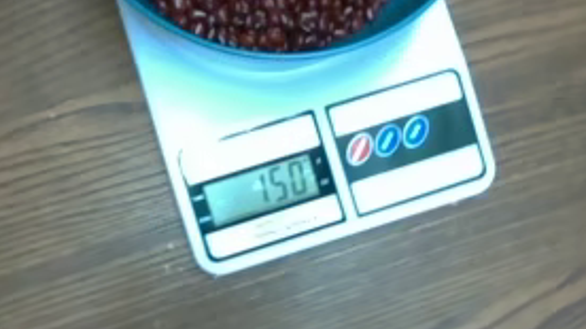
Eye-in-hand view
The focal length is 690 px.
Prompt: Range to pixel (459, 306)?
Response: Approximately 348 millimeters

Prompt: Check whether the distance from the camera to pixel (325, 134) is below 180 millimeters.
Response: No

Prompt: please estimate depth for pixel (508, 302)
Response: Approximately 350 millimeters

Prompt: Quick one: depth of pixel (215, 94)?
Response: Approximately 330 millimeters

